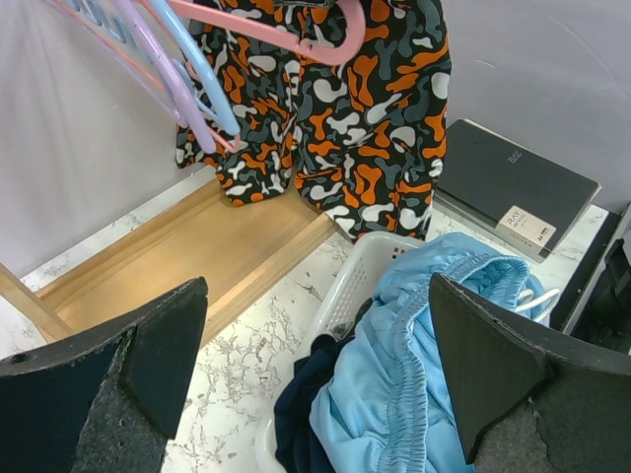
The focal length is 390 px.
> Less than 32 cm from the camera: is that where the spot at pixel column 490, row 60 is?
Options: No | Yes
No
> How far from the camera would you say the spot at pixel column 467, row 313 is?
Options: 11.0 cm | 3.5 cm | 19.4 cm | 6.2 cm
11.0 cm
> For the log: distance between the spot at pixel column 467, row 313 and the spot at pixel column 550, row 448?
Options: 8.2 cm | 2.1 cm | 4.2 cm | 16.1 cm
4.2 cm
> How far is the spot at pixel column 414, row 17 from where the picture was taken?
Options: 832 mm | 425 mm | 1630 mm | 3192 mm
425 mm
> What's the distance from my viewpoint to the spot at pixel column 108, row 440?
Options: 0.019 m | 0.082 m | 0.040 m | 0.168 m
0.082 m
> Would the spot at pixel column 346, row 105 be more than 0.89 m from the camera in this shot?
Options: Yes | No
No
